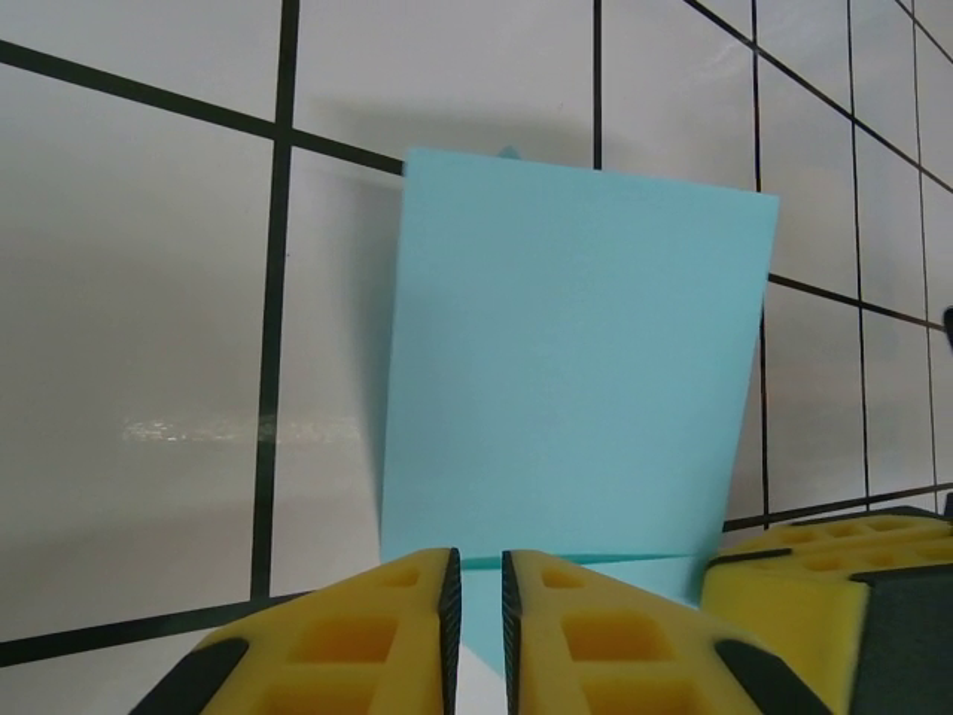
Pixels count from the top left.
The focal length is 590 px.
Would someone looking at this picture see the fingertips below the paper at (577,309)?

Yep.

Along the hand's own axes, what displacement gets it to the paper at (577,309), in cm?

Right by 2.2 centimetres; up by 2.3 centimetres; forward by 5.8 centimetres.

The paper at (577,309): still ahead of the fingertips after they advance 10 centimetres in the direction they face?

Nope.

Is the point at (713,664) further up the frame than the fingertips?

Nope.

